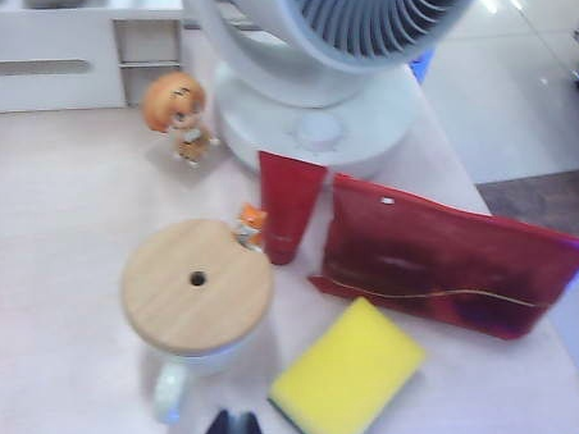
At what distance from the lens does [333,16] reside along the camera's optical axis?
40.5 cm

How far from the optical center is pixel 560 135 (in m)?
1.765

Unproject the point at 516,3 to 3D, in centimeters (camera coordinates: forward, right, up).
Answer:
(217.6, 86.5, 81.5)

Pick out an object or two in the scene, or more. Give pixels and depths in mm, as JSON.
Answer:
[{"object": "red pouch", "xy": [448, 273], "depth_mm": 464}, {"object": "lidded mug", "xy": [195, 289], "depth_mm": 401}, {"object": "cleaning sponge", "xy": [346, 378], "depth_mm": 429}, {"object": "counter", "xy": [1, 260], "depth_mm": 492}]

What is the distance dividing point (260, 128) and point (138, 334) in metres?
0.231

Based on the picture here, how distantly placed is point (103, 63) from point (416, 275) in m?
0.353

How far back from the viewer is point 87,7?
510mm

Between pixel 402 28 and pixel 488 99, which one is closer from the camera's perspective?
pixel 402 28

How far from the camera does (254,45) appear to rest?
0.525 m

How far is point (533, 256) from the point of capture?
0.444 metres

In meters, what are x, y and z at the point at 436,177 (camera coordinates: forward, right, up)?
(0.592, 0.150, 0.041)

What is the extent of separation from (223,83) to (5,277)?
260mm

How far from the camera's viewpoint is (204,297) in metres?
0.399

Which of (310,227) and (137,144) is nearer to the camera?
(310,227)

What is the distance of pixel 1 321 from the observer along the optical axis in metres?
0.461

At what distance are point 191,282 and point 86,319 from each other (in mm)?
114

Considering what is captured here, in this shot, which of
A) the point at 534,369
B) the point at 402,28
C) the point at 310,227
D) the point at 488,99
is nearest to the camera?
the point at 402,28

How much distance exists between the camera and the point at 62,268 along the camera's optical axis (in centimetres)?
49.3
